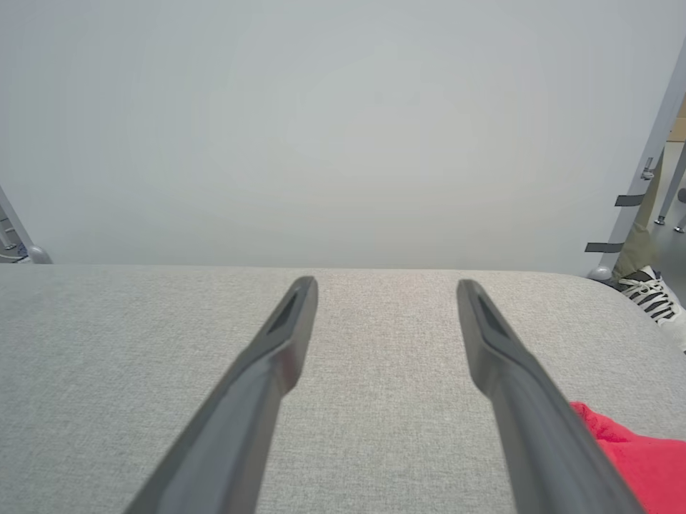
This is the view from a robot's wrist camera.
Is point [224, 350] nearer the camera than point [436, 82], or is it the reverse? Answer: point [224, 350]
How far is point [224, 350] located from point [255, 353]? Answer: 265 millimeters
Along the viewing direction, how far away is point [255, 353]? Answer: 80 millimeters
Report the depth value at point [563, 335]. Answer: 324 millimeters
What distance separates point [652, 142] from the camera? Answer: 483 millimeters
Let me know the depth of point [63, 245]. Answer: 789 millimeters
